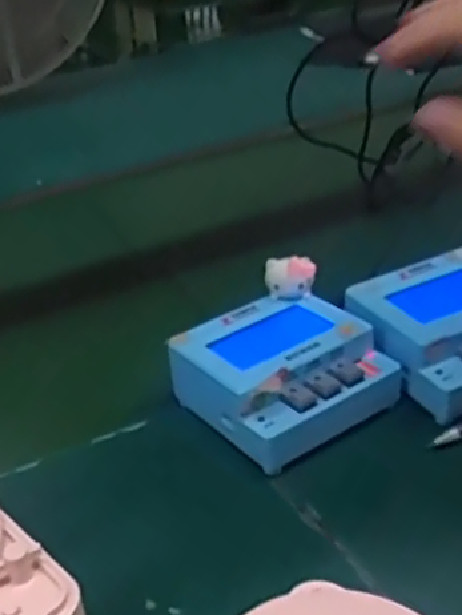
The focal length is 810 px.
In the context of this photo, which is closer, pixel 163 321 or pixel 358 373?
pixel 358 373

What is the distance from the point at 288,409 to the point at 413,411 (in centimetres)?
8.1

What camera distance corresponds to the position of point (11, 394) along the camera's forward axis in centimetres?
50.2

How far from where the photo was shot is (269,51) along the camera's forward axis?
1397 mm

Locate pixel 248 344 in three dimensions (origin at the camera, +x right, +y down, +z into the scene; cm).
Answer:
(1.0, 2.2, 49.0)

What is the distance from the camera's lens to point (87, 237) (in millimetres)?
756

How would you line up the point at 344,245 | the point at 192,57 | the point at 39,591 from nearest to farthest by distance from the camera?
the point at 39,591
the point at 344,245
the point at 192,57

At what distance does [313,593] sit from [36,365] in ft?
0.870

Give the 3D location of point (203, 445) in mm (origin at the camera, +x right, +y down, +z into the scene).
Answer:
(-17, 80, 475)

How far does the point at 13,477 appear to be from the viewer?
0.451m

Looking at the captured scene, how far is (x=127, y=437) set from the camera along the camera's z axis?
484mm

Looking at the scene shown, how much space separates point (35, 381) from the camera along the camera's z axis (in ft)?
1.681

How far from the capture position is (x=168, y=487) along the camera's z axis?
17.72 inches

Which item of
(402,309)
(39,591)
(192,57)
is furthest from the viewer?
(192,57)

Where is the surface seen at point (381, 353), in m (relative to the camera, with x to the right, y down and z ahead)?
(0.089, 0.027, 0.488)

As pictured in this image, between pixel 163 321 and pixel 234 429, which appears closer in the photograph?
pixel 234 429

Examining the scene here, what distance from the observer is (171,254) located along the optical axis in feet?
2.199

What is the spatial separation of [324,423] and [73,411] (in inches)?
6.06

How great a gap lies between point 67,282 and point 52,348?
0.083 meters

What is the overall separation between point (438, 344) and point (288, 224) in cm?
29.7

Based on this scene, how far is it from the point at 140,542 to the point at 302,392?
12.0cm

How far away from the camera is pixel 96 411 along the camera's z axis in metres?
0.494
